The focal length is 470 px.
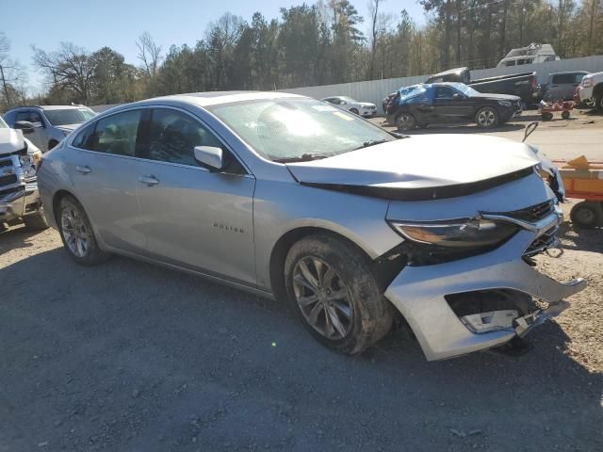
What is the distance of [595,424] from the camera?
7.52 ft

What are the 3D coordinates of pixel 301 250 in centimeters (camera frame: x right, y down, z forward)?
(0, 15, 298)

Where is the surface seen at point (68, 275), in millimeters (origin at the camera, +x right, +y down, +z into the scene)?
(-2443, 518, 4969)

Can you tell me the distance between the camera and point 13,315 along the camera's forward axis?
4168 mm

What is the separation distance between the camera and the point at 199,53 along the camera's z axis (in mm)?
62094

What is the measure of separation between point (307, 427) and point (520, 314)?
128 centimetres

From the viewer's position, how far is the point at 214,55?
6231cm

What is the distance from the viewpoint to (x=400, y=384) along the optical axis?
2752 millimetres

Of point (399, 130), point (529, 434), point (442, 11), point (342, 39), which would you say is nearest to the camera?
point (529, 434)

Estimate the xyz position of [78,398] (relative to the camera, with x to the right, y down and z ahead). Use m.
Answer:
(-1.36, 1.05, 2.89)

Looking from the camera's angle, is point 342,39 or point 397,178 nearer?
point 397,178

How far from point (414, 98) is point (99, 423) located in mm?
17394

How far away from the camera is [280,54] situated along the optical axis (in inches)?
2453

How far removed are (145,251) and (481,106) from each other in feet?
50.7

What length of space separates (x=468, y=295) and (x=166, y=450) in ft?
5.73

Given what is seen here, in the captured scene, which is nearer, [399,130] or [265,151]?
[265,151]

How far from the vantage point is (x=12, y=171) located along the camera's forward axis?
6422 mm

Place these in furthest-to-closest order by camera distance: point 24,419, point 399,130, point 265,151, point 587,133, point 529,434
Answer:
point 399,130, point 587,133, point 265,151, point 24,419, point 529,434

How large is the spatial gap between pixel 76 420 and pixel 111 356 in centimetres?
67

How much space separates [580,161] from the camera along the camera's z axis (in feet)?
15.8

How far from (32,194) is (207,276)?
425 centimetres

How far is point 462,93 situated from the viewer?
1703cm

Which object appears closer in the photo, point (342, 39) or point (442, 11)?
point (442, 11)
